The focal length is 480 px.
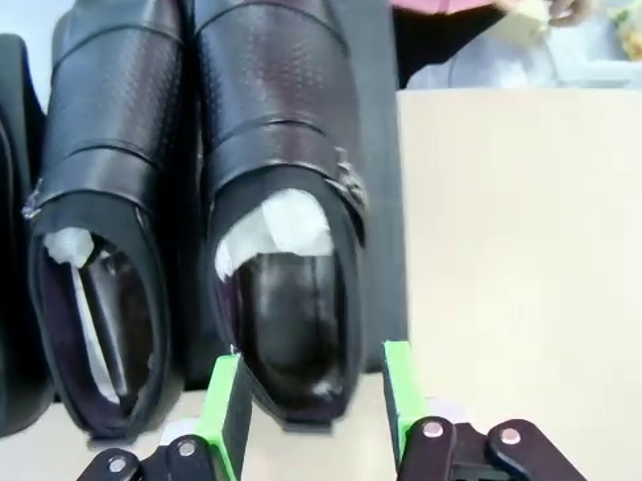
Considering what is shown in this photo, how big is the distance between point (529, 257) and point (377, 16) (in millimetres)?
233

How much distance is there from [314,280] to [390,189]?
111 mm

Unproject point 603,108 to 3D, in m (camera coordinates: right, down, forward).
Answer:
(0.276, -0.129, 0.400)

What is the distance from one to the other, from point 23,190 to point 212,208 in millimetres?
149

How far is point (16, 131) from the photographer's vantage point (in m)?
0.25

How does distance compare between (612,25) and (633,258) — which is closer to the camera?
(633,258)

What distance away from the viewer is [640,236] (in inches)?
15.28

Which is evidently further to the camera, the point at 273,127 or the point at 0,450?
the point at 0,450

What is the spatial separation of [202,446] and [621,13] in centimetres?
193.7

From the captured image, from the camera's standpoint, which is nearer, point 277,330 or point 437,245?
point 277,330

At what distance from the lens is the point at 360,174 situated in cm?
21.1

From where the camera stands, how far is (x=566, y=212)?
0.39 m

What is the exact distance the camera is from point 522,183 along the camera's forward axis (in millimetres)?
385

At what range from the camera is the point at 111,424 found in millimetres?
213

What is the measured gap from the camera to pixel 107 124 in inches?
7.75

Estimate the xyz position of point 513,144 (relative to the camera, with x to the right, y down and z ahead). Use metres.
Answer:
(0.167, -0.083, 0.388)

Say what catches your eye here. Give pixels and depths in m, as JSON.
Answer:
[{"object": "stand", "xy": [380, 104], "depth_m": 0.275}]

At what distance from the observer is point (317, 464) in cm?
34.7
